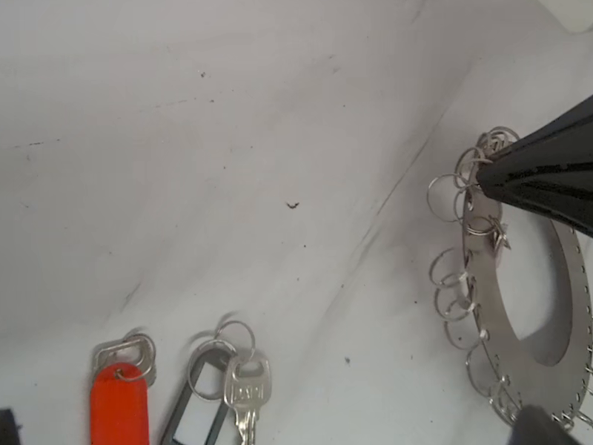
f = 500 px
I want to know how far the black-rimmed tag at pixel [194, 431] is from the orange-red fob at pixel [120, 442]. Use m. 0.031m.
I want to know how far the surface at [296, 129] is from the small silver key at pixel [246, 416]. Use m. 0.132m.
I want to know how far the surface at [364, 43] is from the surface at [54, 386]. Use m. 0.231m.
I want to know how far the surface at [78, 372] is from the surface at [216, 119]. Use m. 0.123m.
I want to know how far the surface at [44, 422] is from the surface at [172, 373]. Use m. 0.051m.
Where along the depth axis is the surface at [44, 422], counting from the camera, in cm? 19.6cm.
